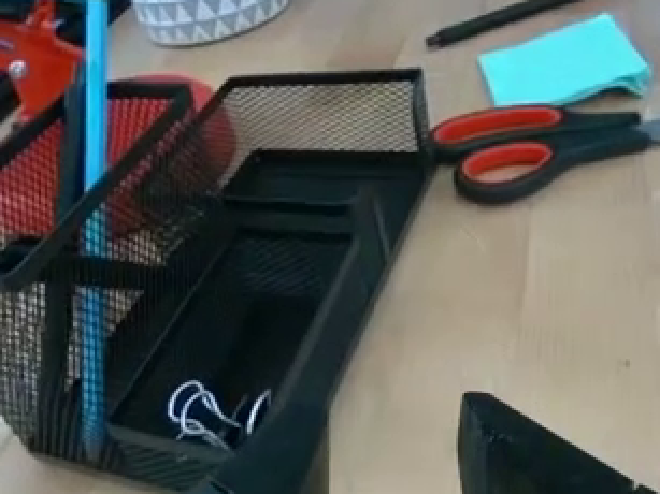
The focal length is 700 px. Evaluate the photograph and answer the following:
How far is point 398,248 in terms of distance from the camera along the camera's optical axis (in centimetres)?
30.9

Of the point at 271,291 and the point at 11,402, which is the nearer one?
the point at 11,402

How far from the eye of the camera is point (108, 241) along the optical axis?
0.213m

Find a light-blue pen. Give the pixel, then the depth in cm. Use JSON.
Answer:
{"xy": [97, 89], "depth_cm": 25.1}

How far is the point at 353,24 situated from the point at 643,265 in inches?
12.66

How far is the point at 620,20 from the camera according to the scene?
44.5 centimetres

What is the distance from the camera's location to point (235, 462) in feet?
0.253

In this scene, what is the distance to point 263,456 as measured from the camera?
0.257 feet

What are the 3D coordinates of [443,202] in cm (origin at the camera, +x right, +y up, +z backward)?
(5.3, 2.0, -33.3)

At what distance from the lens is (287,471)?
0.074 metres

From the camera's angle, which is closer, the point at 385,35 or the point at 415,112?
the point at 415,112

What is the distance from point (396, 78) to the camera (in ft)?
1.092

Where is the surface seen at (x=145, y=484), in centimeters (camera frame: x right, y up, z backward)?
(-6.4, -8.2, -23.2)

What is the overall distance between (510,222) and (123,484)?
0.638 feet

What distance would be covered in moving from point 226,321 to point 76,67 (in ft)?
0.607

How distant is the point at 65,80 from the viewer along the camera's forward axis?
1.243 feet

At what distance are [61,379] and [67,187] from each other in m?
0.071

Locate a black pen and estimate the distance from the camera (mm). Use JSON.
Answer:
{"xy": [521, 9], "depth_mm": 474}
